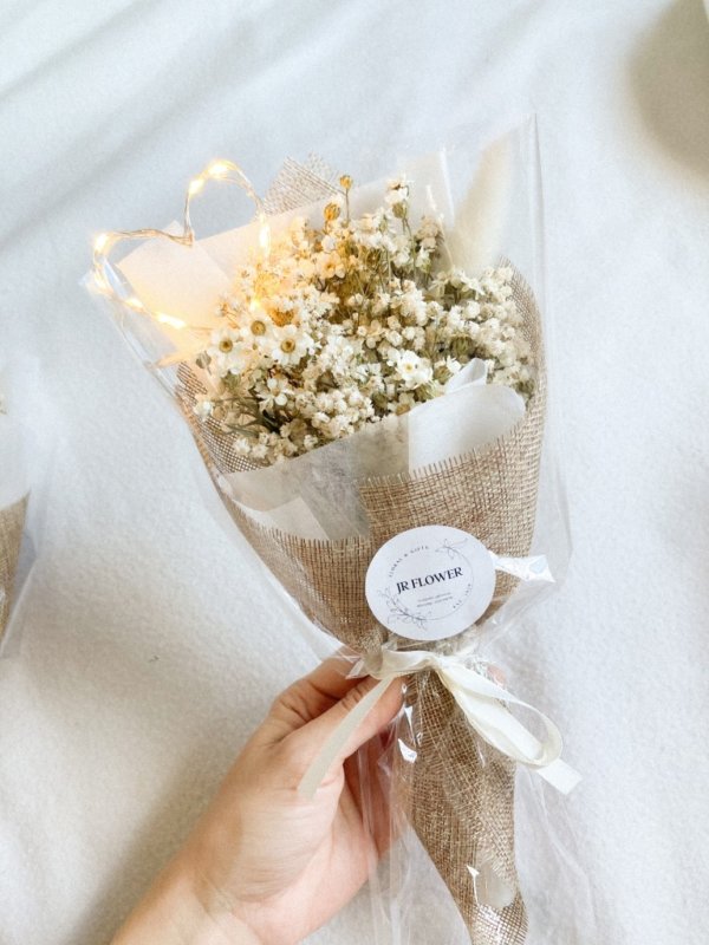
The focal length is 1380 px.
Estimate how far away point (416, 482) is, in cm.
48.7
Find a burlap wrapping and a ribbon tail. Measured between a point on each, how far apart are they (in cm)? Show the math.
Burlap wrapping: at (336, 605), depth: about 52.7 cm
Ribbon tail: at (339, 741), depth: about 54.2 cm
Offset in the image plane: about 5.5 cm
Depth offset = 54.2 - 52.7 = 1.5 cm
Total distance = sqrt(offset in the image plane^2 + depth offset^2) = sqrt(5.5^2 + 1.5^2) = 5.7 cm
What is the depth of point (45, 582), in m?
0.687
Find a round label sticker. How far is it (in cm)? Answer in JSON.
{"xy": [430, 582], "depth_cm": 51.2}
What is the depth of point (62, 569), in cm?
68.7
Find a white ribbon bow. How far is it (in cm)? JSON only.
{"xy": [473, 708], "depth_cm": 54.3}
